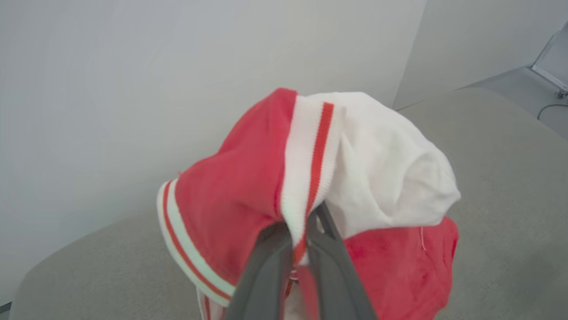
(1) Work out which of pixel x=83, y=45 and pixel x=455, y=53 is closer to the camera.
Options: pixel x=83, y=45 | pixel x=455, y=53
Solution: pixel x=83, y=45
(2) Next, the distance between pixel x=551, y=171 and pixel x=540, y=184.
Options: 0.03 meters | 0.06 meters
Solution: 0.06 meters
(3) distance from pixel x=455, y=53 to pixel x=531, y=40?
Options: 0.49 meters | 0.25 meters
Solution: 0.49 meters
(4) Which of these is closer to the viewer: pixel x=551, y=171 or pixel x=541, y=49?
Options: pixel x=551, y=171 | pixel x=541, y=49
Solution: pixel x=551, y=171
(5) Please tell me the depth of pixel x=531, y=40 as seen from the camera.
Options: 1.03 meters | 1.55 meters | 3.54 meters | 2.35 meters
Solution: 1.03 meters
